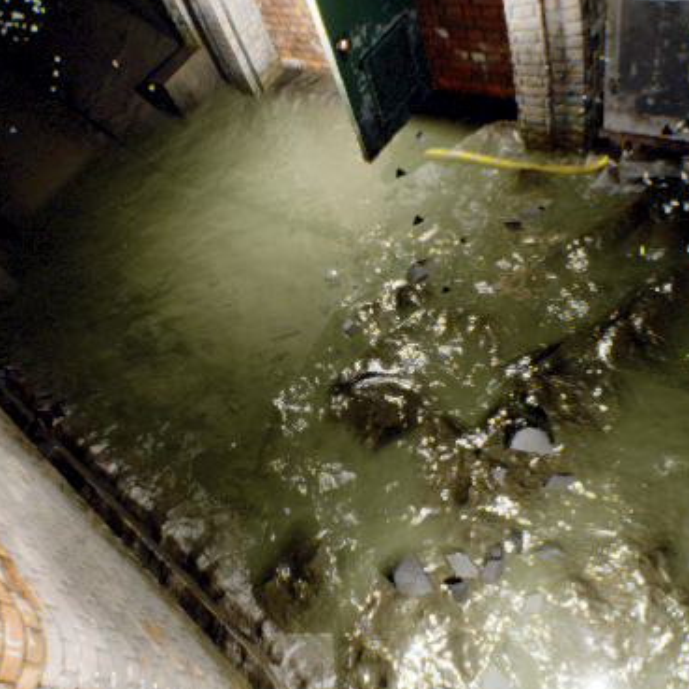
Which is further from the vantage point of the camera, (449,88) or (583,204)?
(449,88)

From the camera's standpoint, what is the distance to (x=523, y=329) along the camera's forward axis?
14.2ft

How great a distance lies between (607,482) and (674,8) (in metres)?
2.54

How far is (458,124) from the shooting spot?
5.44 metres

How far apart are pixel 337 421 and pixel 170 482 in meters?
1.39

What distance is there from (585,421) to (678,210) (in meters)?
1.63

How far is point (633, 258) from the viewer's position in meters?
4.26

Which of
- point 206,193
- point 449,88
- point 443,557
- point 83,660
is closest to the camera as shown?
point 83,660

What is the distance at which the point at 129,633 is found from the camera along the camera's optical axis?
2348 millimetres

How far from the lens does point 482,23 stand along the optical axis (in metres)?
4.94

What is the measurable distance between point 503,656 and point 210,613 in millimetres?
1612

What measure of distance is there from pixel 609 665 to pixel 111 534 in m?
2.89

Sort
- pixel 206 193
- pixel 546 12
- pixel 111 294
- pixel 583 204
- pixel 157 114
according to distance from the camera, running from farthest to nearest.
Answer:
1. pixel 157 114
2. pixel 206 193
3. pixel 111 294
4. pixel 583 204
5. pixel 546 12

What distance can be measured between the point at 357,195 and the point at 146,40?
13.0 ft

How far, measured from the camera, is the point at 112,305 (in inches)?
241

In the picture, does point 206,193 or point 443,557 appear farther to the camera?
point 206,193

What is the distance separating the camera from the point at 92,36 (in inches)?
301

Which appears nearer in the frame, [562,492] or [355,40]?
[562,492]

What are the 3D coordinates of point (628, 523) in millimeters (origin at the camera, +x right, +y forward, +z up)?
(1493, 3317, -961)

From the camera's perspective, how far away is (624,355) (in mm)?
3807

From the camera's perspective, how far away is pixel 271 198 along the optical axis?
6.25 metres

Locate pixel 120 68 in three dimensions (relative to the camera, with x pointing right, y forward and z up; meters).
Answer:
(-2.92, 7.57, 3.56)

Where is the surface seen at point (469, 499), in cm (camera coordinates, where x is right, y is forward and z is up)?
(71, 354, -91)
